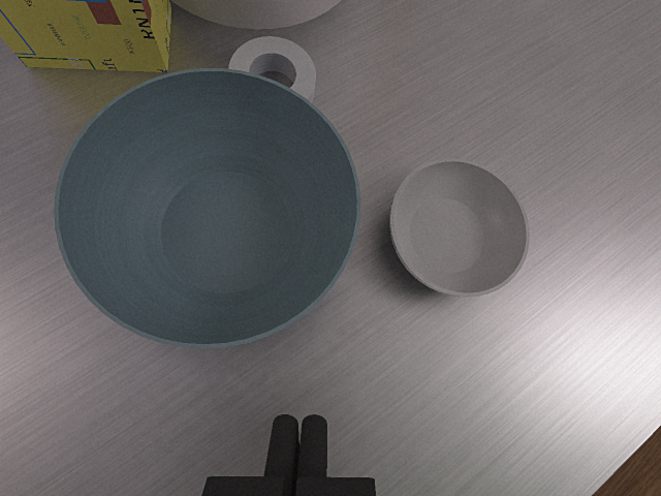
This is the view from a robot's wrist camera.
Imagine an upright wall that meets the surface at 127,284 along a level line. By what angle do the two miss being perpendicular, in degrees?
57
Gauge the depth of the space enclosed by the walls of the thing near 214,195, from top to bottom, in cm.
5.9
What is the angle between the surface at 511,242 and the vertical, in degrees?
34
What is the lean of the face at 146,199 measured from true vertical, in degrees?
45
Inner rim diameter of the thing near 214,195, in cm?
14.7
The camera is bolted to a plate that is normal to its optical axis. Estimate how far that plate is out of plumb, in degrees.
74
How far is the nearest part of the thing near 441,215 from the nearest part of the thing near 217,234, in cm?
3.1
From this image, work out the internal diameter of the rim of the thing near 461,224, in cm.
8.7
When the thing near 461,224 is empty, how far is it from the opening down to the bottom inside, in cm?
2.2
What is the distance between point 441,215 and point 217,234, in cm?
15.1
